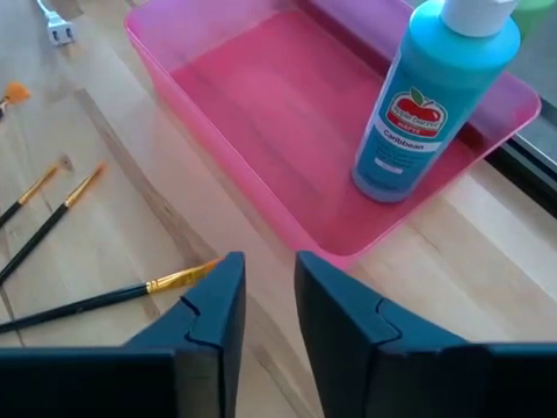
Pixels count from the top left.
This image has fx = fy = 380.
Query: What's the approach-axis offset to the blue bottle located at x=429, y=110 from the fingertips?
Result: The gripper's remaining advance to be level with the blue bottle located at x=429, y=110 is 4.1 inches.
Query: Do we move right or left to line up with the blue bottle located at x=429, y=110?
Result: In the photo, the blue bottle located at x=429, y=110 is found to the right of the gripper.
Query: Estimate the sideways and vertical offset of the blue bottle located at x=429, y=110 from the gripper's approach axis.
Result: In the tool frame, pointing the fingers straight at the blue bottle located at x=429, y=110 calls for a shift of 3.4 inches to the right and 1.3 inches up.
